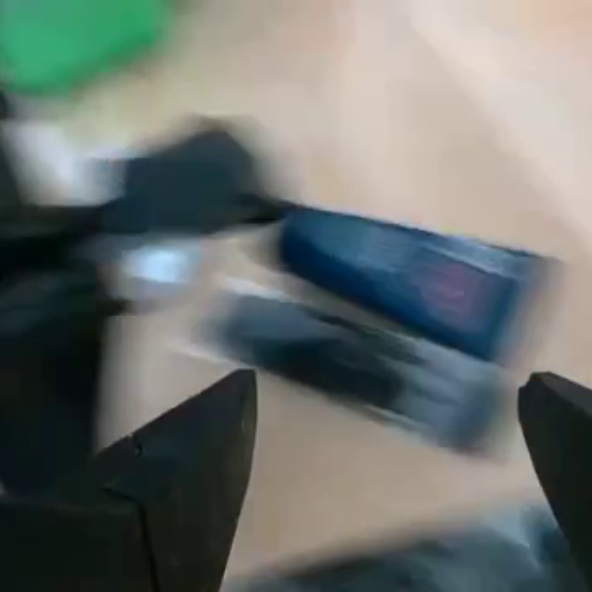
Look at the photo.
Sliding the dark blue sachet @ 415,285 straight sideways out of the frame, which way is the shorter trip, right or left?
Right

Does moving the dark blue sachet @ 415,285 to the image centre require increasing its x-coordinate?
No

